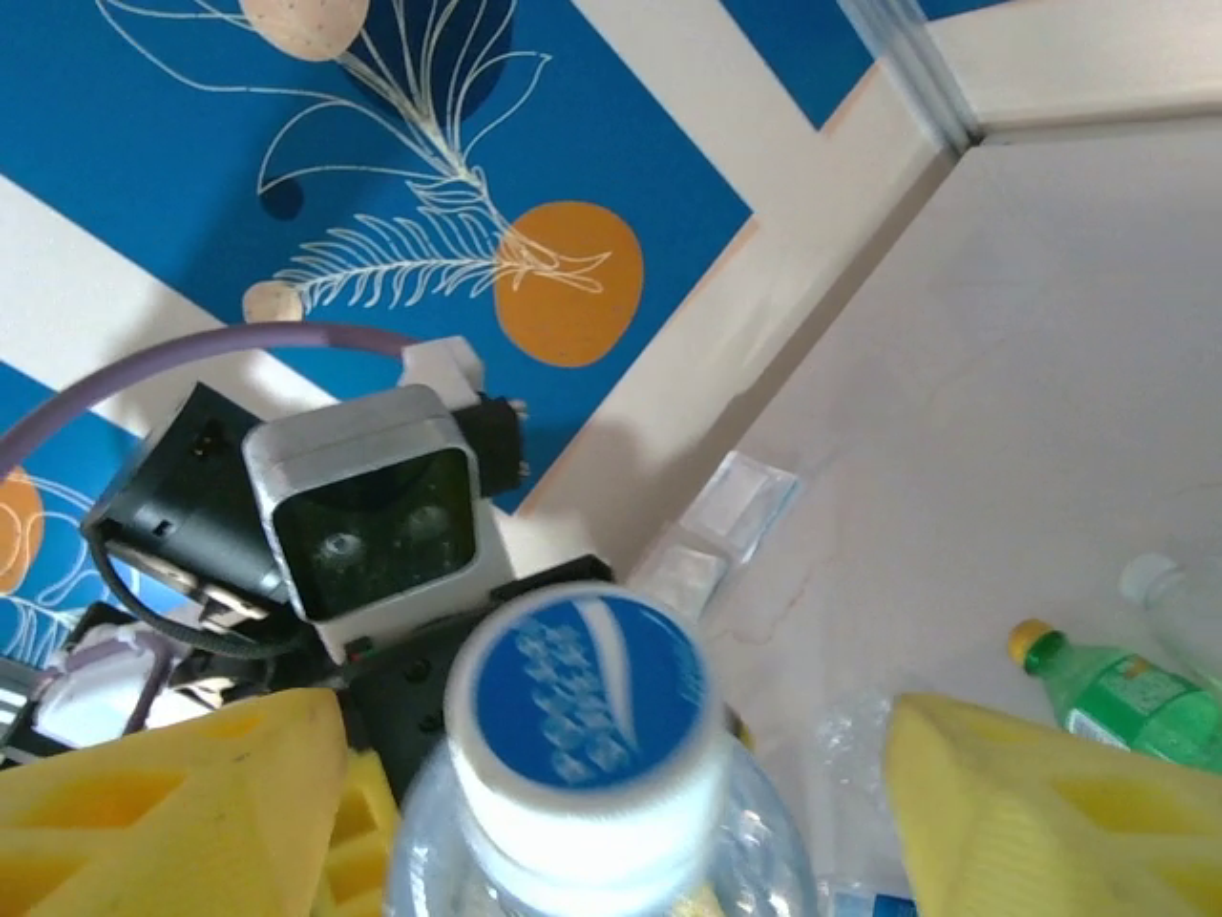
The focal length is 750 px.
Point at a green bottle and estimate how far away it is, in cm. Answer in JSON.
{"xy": [1110, 696], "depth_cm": 37.4}
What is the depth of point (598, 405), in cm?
79.6
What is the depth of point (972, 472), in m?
0.577
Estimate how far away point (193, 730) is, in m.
0.078
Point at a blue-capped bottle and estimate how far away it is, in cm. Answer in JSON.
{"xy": [587, 788], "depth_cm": 7.5}
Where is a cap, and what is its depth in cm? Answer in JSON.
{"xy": [1142, 568], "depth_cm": 41.4}
